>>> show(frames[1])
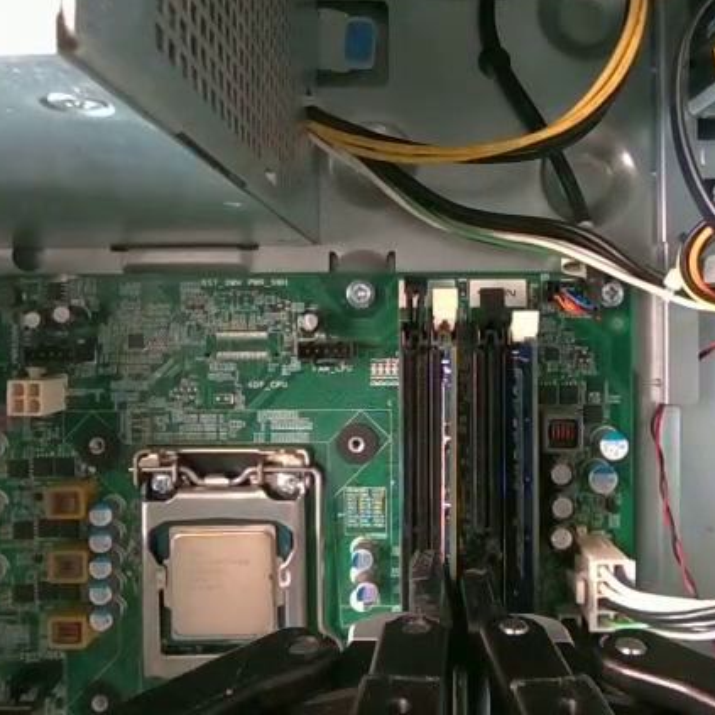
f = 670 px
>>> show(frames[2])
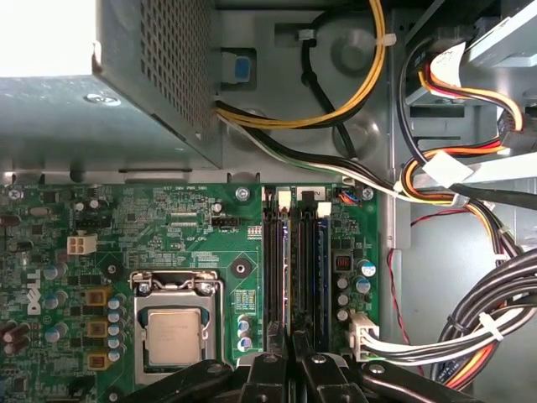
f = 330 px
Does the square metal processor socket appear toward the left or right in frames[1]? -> left
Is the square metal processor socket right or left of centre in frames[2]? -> left
